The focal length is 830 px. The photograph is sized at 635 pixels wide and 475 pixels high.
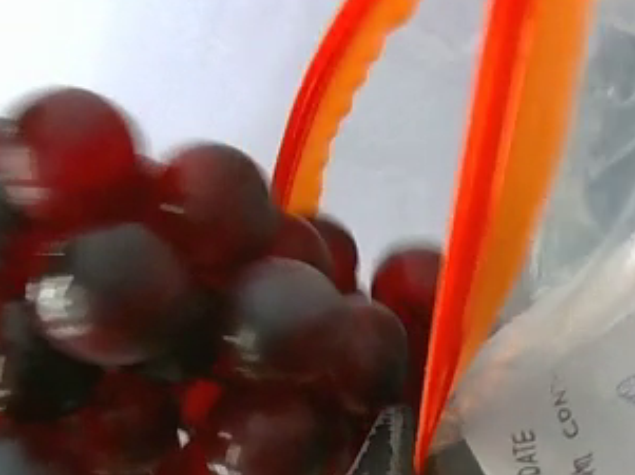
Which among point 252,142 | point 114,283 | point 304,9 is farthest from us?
point 252,142

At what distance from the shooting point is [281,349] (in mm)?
136

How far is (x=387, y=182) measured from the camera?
0.782 m

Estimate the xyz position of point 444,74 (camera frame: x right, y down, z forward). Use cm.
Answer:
(11.3, -14.3, 73.9)

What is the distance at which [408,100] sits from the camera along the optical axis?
74.9cm

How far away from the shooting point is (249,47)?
0.730 metres

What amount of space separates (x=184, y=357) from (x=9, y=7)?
64.9cm

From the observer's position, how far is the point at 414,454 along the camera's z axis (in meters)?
0.114

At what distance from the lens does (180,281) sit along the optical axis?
0.450ft

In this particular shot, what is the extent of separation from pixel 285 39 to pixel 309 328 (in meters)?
0.618

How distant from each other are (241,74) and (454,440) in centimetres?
64.7

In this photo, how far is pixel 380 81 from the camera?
742 millimetres

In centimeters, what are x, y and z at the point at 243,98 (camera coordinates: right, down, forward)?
(-6.2, -12.0, 74.7)

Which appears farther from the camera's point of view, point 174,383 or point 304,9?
point 304,9

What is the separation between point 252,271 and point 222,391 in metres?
0.021

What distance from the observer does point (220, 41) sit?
727mm

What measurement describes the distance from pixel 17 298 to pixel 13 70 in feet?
2.112

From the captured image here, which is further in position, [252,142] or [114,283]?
[252,142]

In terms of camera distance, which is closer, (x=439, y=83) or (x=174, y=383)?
(x=174, y=383)

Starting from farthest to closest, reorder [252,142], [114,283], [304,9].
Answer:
[252,142] > [304,9] > [114,283]

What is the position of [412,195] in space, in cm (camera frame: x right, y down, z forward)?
(9.1, -3.9, 78.7)

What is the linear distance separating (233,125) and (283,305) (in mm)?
634

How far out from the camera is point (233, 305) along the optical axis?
14.0 cm
